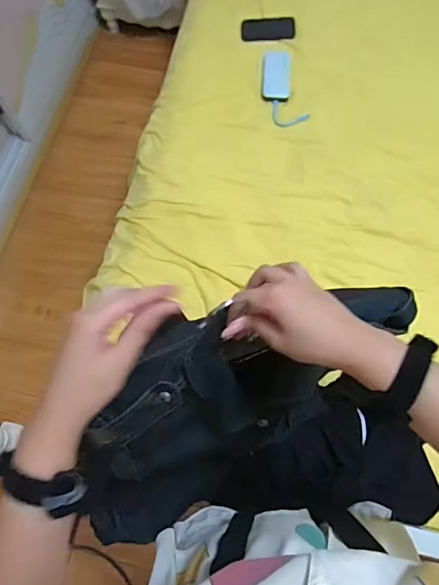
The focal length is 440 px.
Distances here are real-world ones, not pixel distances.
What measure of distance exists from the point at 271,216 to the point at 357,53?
0.580 metres

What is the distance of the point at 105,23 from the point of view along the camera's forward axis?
208.6cm

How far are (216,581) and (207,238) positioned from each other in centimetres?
84.4

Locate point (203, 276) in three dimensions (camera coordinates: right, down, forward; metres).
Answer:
(-0.038, -0.036, 1.035)

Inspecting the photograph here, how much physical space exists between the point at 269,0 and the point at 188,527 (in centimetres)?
144.2

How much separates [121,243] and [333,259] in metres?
0.513

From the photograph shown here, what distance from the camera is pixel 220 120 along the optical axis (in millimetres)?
1191

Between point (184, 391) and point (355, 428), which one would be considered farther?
point (355, 428)

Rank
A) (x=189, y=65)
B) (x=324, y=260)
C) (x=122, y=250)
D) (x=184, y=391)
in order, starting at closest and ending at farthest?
(x=184, y=391) → (x=324, y=260) → (x=122, y=250) → (x=189, y=65)

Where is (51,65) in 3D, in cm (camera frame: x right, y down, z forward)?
(-71.7, -97.2, 188.7)

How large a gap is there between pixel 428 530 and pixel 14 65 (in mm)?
1969

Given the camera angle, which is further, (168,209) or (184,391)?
(168,209)

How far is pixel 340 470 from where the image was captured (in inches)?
31.66

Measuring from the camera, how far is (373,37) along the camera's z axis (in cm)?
126.6

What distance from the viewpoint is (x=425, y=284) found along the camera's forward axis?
3.288ft

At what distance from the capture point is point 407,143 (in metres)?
1.136

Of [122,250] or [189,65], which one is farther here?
[189,65]

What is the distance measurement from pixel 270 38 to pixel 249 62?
13.3 centimetres

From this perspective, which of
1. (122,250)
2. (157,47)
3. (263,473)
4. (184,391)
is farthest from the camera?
(157,47)

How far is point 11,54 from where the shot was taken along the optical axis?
1659mm

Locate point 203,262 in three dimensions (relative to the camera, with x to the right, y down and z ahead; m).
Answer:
(-0.039, -0.071, 1.062)

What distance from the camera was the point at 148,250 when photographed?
3.538ft

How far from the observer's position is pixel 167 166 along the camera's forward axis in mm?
1153
